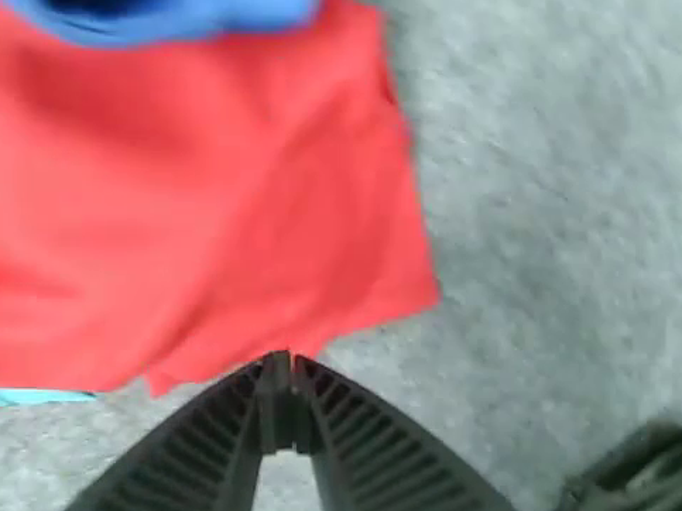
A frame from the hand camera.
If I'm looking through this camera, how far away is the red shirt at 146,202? 16.0 cm
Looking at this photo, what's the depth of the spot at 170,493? 8.9 cm
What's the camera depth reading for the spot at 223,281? 17.5 cm
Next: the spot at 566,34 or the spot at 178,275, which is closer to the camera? the spot at 178,275
